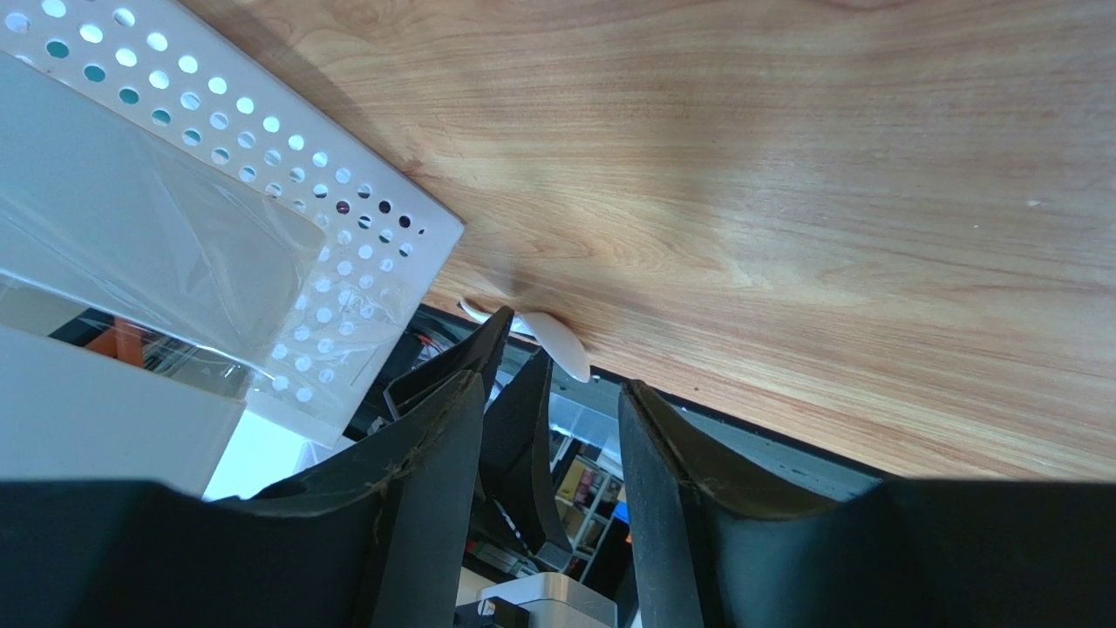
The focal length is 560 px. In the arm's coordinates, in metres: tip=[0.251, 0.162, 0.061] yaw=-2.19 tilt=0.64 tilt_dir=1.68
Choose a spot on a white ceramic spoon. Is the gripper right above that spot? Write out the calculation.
White ceramic spoon: at (533, 324)
Spot straight below the gripper: (630, 226)
Error right in the image ~ -0.036 m
Error up in the image ~ -0.146 m
Image right, in the arm's axes = (cos(yaw), sin(yaw)) = (cos(-2.19), sin(-2.19)) = (-0.580, -0.814)
Image up, in the arm's axes = (-sin(yaw), cos(yaw)) = (0.814, -0.580)
Move = error right * image right + error up * image up = -0.036 * (-0.580, -0.814) + (-0.146) * (0.814, -0.580) = (-0.098, 0.114) m
Target = tip + move = (0.251, 0.162) + (-0.098, 0.114) = (0.153, 0.276) m
Distance to move = sqrt((-0.098)**2 + 0.114**2) = 0.150 m
Lined up (within 0.02 m)? 0.150 >= 0.02, so no
